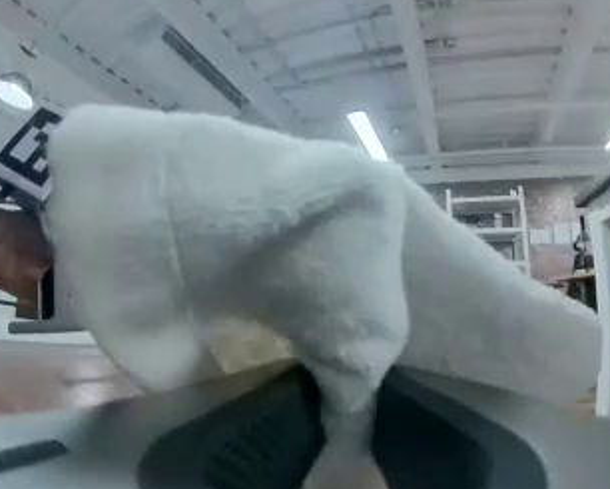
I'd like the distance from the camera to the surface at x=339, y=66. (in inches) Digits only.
115.9
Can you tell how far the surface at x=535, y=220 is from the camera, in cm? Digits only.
349.7
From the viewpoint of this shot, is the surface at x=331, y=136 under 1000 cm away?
yes
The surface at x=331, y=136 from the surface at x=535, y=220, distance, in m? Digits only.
3.308
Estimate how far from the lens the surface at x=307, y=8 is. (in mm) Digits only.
2242
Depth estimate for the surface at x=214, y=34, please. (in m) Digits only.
2.561
